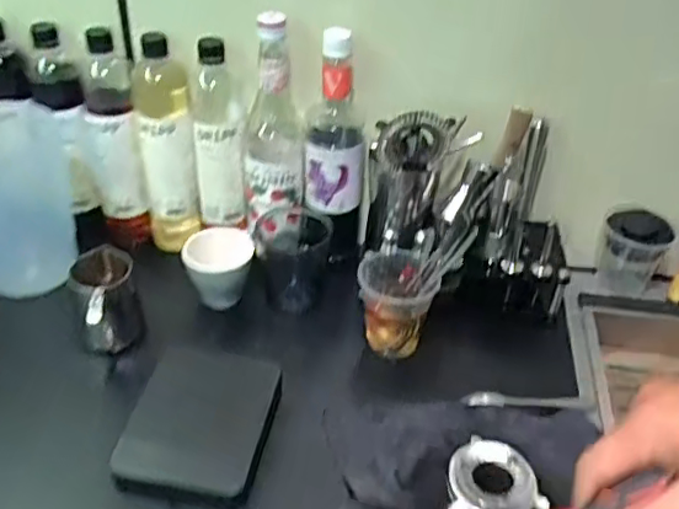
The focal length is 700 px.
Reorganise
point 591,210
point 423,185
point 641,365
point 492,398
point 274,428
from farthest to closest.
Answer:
1. point 591,210
2. point 641,365
3. point 423,185
4. point 492,398
5. point 274,428

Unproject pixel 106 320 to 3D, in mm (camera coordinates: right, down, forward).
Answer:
(-253, 71, 756)

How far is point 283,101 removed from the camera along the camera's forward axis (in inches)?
30.21

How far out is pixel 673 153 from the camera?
101.9 centimetres

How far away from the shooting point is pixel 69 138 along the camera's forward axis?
0.803m

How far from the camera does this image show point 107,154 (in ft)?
2.702

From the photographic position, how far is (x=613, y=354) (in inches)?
35.37

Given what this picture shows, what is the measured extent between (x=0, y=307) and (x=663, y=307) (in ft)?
2.564

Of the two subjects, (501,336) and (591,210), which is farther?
(591,210)

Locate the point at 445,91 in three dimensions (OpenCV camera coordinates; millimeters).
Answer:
(127, -194, 831)

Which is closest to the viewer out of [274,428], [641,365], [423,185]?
[274,428]

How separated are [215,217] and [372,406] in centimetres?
31.0

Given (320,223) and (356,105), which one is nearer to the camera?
(320,223)

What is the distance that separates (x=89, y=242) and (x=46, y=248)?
0.224 ft

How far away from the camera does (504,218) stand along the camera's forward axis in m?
0.813

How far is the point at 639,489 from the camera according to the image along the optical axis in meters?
0.372

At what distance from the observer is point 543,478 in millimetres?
669

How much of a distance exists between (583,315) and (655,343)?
3.77 inches

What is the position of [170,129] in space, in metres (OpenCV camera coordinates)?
(-0.192, -0.142, 0.791)

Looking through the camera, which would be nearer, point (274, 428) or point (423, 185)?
point (274, 428)

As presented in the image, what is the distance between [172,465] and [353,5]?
456mm

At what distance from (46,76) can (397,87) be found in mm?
408

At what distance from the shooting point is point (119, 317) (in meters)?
0.780
